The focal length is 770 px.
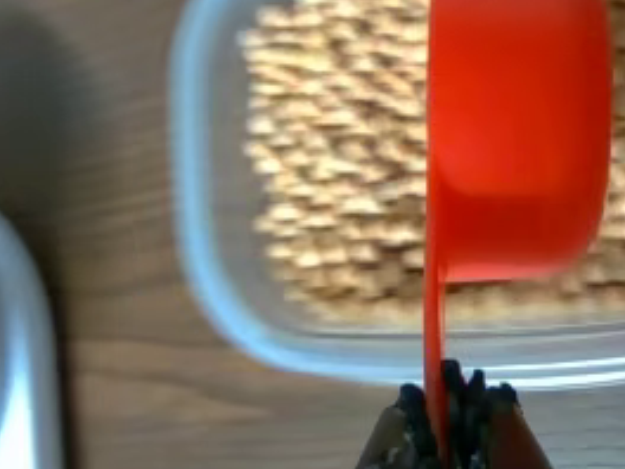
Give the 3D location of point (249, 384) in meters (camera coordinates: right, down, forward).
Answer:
(-0.021, 0.054, 0.290)

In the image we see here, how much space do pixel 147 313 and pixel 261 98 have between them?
0.132 metres

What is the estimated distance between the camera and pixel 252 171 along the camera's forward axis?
0.217 metres

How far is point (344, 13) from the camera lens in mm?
206

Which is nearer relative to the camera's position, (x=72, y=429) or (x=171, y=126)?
(x=171, y=126)

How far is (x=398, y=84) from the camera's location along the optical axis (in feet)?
0.656

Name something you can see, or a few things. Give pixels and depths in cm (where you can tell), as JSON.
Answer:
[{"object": "red scoop", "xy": [517, 100]}, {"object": "bean-filled tub", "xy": [211, 74], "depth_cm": 21.2}]

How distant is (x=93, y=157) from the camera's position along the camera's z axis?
0.336 m

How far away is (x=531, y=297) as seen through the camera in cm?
17.9

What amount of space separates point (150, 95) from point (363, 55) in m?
0.139

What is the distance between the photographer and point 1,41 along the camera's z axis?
371 millimetres

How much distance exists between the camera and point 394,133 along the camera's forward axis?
0.657 ft

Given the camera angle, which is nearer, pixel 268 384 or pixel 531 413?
pixel 531 413

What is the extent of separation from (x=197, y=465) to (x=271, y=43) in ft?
0.552

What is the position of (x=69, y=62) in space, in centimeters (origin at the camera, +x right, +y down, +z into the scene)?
(-10.3, -7.4, 34.5)

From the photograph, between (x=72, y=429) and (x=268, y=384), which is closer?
(x=268, y=384)

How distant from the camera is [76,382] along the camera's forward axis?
33.9 centimetres

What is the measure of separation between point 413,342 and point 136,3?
0.208 metres
